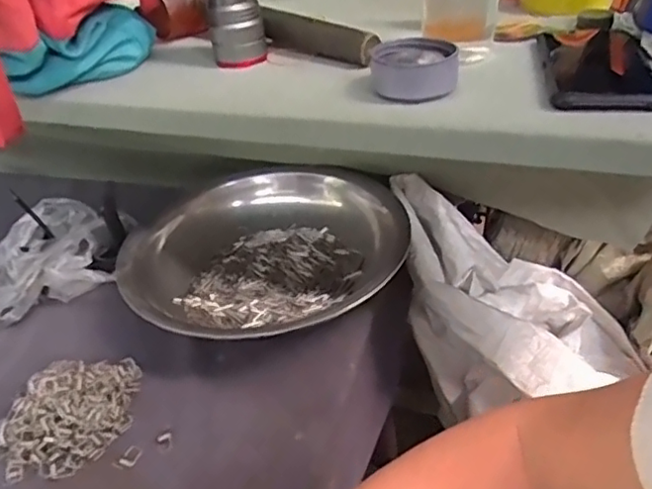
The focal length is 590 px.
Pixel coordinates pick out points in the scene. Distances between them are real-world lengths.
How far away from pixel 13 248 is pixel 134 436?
244 mm

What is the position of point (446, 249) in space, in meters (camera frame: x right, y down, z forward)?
(0.128, 0.006, 0.614)

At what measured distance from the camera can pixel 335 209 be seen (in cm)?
60.1

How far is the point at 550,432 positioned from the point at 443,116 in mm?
224

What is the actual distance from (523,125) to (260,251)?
30.4 cm

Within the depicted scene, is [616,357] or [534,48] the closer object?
[534,48]

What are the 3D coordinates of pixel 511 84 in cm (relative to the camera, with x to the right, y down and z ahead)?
(14.5, -12.5, 45.3)

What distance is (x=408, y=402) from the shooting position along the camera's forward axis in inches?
31.96

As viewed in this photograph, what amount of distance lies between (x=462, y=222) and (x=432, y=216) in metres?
0.032

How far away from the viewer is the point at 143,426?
454 mm

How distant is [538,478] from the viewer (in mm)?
300

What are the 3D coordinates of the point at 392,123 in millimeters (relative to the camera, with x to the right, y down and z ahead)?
(49, -88, 427)

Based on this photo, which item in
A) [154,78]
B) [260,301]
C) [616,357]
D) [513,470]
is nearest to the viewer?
[513,470]

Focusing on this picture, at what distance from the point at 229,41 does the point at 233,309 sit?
243 mm

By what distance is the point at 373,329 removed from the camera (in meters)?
0.539

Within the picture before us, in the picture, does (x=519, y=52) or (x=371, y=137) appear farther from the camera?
(x=519, y=52)

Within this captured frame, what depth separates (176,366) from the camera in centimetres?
49.3

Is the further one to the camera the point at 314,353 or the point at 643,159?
the point at 314,353

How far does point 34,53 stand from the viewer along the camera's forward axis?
0.482 meters

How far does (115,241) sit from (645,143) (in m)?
0.462

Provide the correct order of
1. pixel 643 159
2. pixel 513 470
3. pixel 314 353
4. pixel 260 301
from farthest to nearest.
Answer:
1. pixel 260 301
2. pixel 314 353
3. pixel 643 159
4. pixel 513 470

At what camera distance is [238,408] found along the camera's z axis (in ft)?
1.483

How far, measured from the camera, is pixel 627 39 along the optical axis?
0.511 metres
